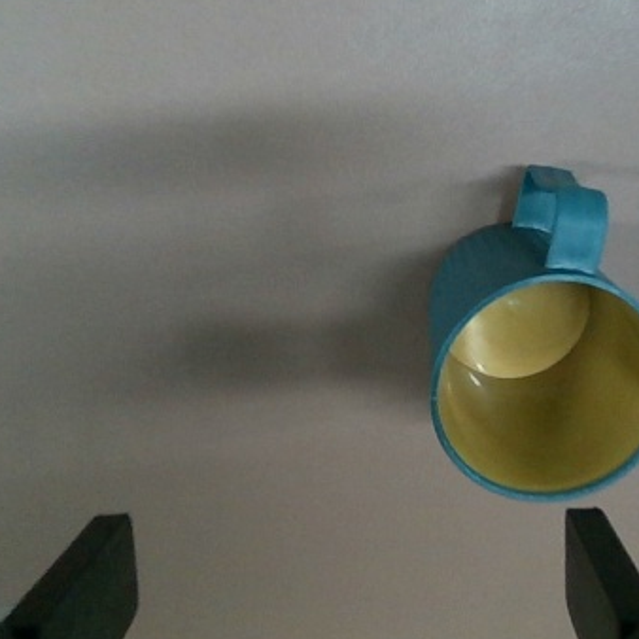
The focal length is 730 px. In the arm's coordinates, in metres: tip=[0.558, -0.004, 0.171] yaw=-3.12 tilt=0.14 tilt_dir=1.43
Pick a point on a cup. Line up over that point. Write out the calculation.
Cup: pixel (549, 363)
Where the gripper would land: (381, 292)
Gap right in the image ≈ 0.074 m
Gap up in the image ≈ -0.030 m
Image right, in the arm's axes = (cos(yaw), sin(yaw)) = (cos(-3.12), sin(-3.12)) = (-1.000, -0.022)
Image up, in the arm's axes = (-sin(yaw), cos(yaw)) = (0.022, -1.000)
Move = gap right × image right + gap up × image up = 0.074 × (-1.000, -0.022) + (-0.030) × (0.022, -1.000) = (-0.075, 0.028) m
Goal = tip + move = (0.558, -0.004) + (-0.075, 0.028) = (0.483, 0.024) m
Distance to move = √((-0.075)² + 0.028²) = 0.080 m
Already lined up (within 0.02 m)? 0.080 ≥ 0.02, so no
